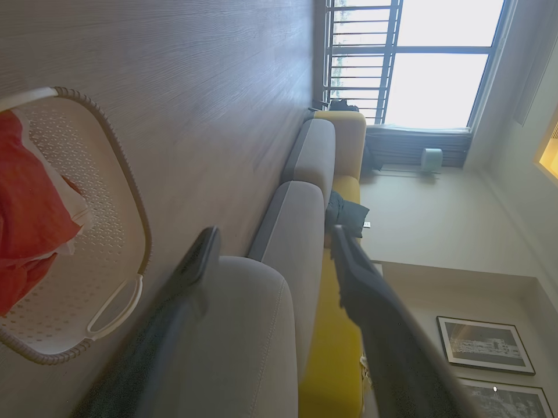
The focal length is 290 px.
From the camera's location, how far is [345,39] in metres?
3.162

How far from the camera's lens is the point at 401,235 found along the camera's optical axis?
2.650 metres

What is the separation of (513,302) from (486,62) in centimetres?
258.7

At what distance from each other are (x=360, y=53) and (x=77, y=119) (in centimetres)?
354.2

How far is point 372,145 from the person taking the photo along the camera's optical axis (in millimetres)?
3628

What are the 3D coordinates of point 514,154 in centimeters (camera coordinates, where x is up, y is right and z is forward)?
(59.0, 255.4, 297.5)

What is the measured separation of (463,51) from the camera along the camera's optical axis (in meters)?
3.054

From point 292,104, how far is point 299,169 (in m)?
0.581

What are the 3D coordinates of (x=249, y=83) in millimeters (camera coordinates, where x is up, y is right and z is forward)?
(568, -133, 1269)

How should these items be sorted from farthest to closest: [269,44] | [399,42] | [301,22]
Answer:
[399,42] → [301,22] → [269,44]

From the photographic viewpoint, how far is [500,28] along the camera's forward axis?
2822 mm

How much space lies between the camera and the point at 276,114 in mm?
1780

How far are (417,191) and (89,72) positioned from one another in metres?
3.319

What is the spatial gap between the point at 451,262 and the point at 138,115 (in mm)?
2614

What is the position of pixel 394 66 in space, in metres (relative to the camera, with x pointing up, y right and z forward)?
(1.674, 1.349, 3.246)

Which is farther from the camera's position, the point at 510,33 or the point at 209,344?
the point at 510,33

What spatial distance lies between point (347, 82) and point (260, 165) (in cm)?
247.3

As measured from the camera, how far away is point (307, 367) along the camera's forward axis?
144.9 centimetres

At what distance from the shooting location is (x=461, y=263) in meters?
2.402

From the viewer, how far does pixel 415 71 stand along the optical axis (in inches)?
127.97

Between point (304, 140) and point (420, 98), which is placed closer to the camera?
point (304, 140)

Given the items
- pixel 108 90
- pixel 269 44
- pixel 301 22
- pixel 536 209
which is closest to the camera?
pixel 108 90

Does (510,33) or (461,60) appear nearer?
(510,33)
